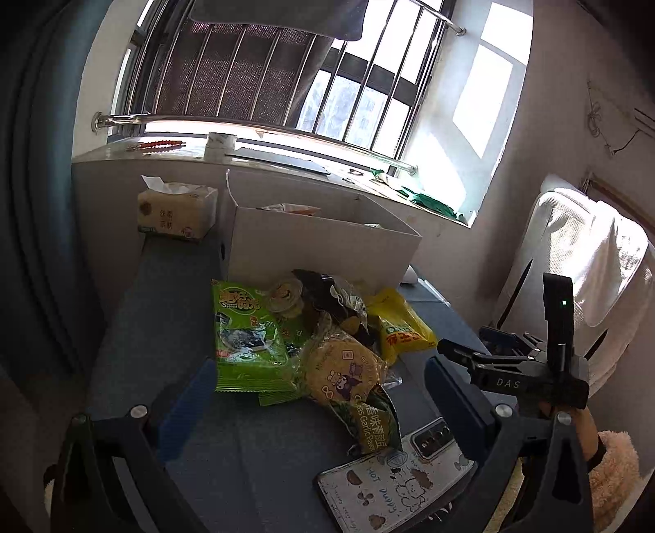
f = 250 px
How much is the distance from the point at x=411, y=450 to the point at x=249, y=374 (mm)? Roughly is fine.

The distance is about 166 millimetres.

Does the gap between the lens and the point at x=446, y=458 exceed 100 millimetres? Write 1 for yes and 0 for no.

1

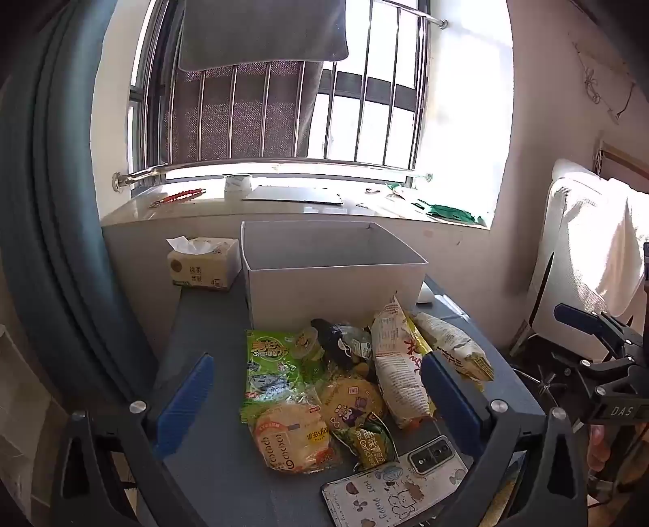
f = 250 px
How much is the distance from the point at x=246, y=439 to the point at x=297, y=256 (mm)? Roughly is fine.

The distance is about 390 millimetres.

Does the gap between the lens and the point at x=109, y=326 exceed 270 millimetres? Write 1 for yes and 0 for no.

1

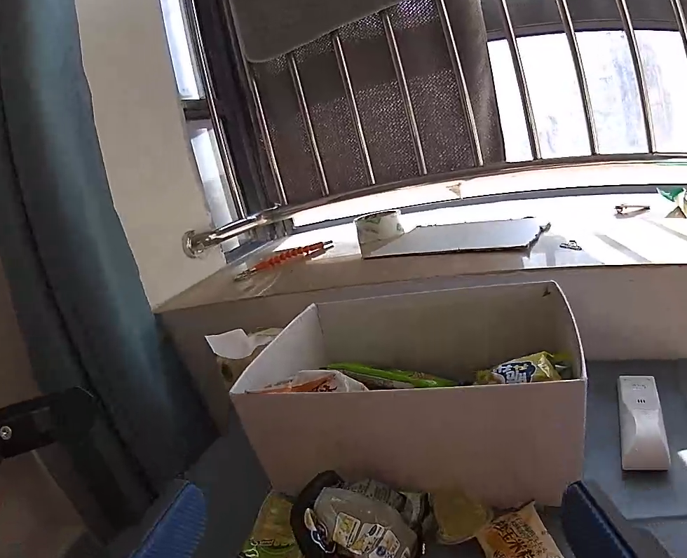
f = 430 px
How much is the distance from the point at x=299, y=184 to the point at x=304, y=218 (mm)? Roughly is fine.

The distance is about 177 millimetres.

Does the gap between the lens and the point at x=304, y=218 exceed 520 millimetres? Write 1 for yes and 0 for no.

1

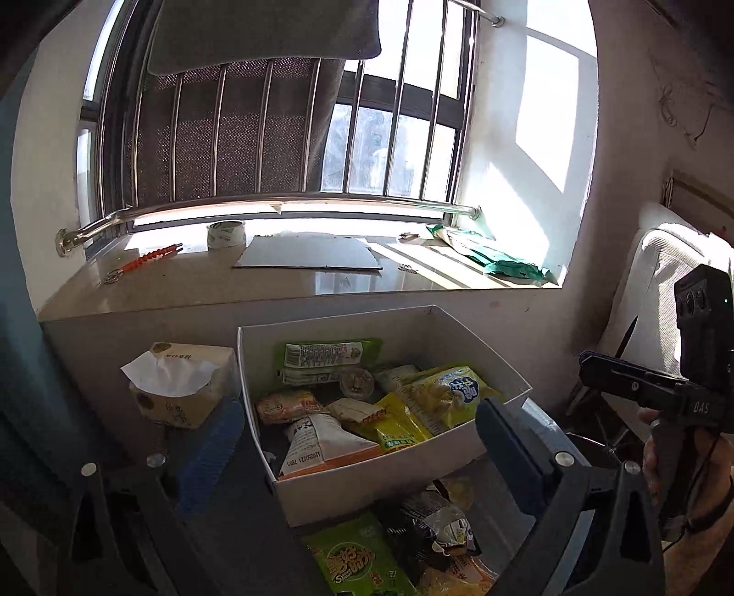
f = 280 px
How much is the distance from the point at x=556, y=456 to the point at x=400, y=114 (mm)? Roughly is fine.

The distance is about 908 millimetres.

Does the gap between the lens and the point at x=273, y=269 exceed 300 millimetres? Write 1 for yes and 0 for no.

1

